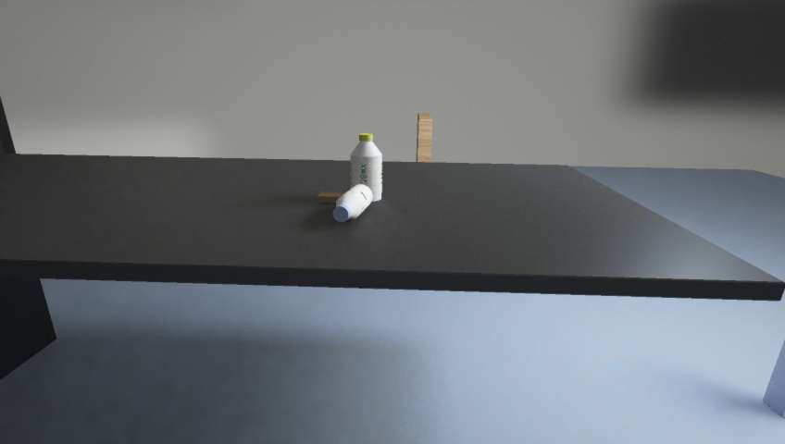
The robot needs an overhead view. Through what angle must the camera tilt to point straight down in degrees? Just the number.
71
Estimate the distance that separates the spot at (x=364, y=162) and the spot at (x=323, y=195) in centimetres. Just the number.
11
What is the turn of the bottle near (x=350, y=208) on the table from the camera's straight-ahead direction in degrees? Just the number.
12
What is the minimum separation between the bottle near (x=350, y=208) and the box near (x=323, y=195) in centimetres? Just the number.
3
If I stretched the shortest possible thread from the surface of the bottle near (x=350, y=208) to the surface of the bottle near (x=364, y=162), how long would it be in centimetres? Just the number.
4
